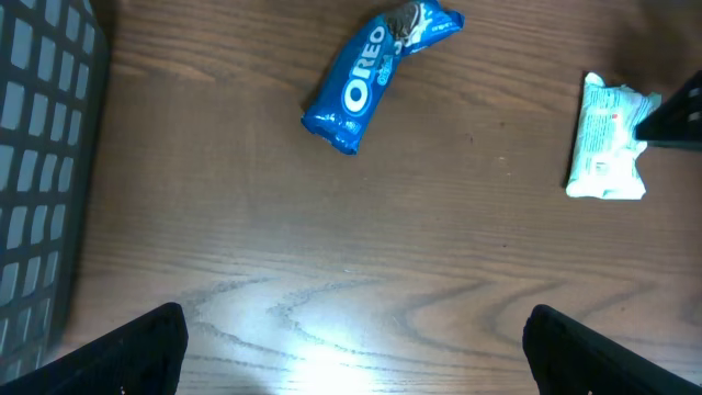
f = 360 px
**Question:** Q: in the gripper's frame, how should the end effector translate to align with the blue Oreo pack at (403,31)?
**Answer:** Right: 4.4 centimetres; up: 6.7 centimetres.

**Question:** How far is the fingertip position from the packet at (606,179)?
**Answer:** 40.8 centimetres.

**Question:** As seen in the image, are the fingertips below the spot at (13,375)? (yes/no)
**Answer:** No.

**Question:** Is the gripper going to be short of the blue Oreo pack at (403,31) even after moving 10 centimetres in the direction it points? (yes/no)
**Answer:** Yes.

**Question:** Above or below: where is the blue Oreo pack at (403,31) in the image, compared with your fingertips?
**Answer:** Above.

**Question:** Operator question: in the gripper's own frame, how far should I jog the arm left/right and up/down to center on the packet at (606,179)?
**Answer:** Right: 27.8 centimetres; down: 8.0 centimetres.

